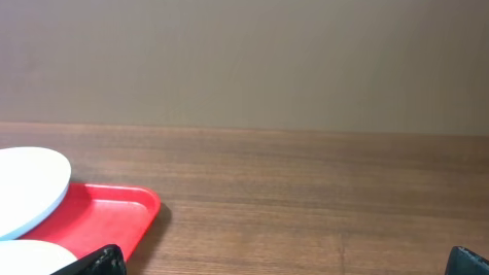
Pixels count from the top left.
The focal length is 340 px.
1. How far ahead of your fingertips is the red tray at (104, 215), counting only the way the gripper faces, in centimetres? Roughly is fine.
24 cm
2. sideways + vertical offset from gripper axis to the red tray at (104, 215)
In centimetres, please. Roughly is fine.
Left by 21 cm and down by 17 cm
